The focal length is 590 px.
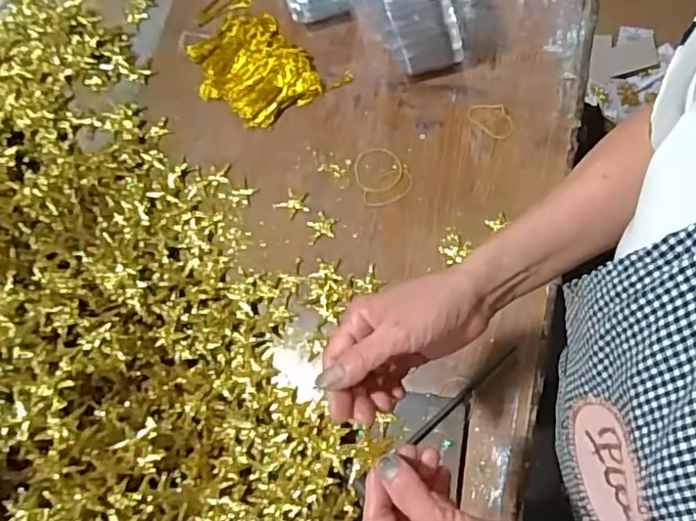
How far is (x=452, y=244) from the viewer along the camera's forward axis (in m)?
0.622

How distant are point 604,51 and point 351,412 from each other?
4.353ft

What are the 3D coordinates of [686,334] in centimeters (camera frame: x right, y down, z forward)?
(13.3, 2.9, 21.1)

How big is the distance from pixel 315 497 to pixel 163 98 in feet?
1.645

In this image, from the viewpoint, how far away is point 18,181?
73.0 cm

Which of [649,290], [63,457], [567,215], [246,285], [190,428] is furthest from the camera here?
[246,285]

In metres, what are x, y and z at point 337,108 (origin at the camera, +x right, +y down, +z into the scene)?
(-0.008, -0.177, 0.710)

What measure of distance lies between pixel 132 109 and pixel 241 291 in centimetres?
27.8

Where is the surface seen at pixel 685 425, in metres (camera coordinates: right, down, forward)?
(0.130, 0.064, 0.206)

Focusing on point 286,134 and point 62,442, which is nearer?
point 62,442

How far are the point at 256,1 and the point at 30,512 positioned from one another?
1.971 feet

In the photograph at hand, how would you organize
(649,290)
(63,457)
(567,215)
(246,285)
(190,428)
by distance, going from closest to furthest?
1. (649,290)
2. (567,215)
3. (63,457)
4. (190,428)
5. (246,285)

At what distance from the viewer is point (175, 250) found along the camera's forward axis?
68.4 centimetres

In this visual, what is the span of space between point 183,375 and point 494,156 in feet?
1.295

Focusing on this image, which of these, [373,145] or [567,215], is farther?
[373,145]

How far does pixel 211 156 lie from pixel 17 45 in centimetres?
29.6

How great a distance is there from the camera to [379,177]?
67.1 cm

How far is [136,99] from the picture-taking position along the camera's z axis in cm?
77.5

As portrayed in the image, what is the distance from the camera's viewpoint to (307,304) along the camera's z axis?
641mm

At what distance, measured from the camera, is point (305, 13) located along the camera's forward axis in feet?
2.416

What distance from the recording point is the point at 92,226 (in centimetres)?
68.9

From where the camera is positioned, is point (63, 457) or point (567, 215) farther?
point (63, 457)

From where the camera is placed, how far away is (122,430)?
0.560m
